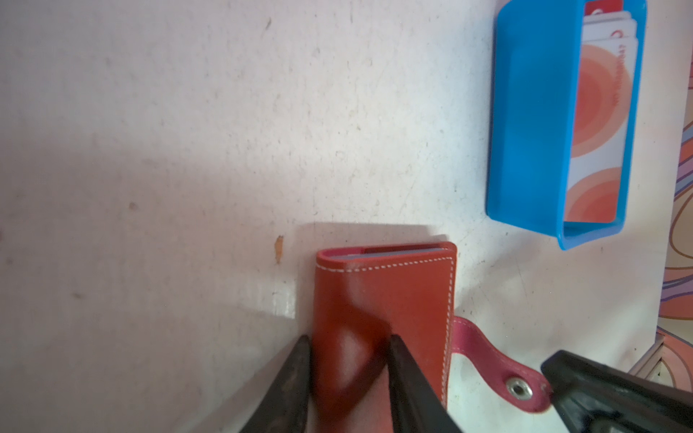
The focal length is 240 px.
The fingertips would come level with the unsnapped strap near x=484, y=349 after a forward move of 20 millimetres.
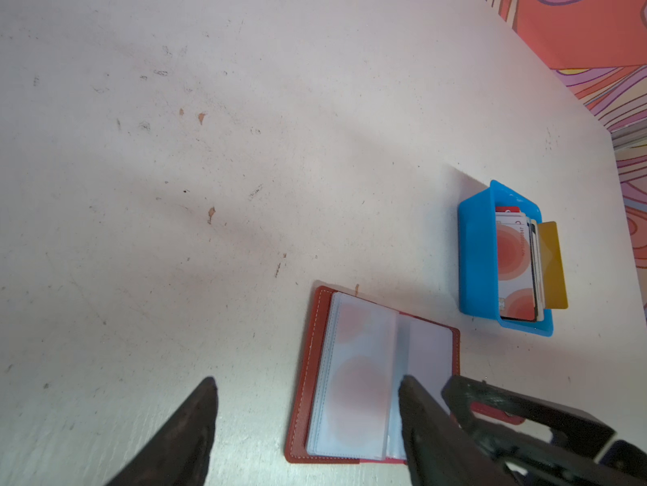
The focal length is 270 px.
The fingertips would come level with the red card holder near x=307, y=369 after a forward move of 65 millimetres.
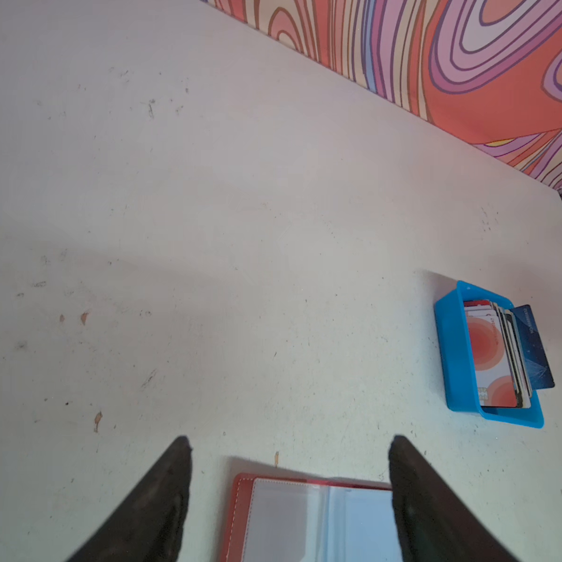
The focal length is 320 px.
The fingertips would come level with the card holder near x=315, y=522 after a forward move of 63 millimetres.
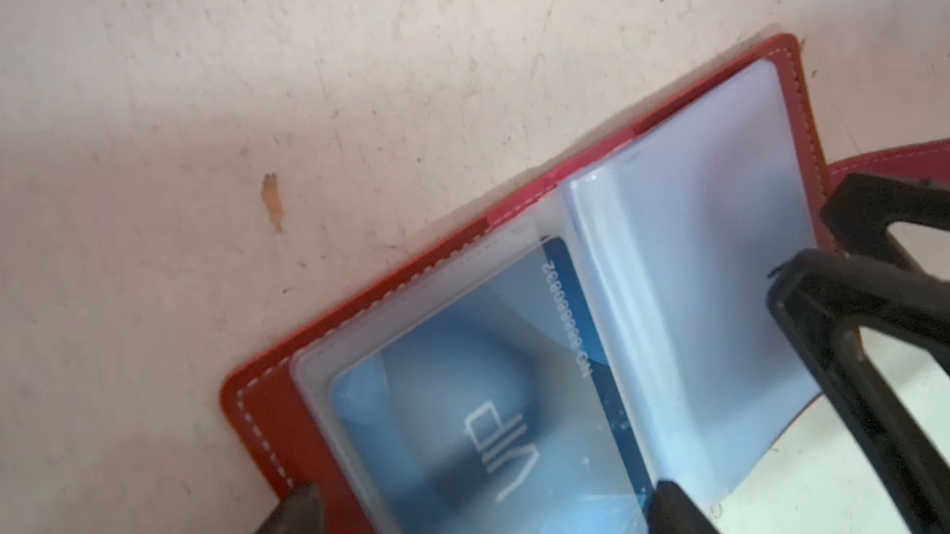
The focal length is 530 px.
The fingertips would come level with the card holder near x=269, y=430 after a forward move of 9 millimetres.
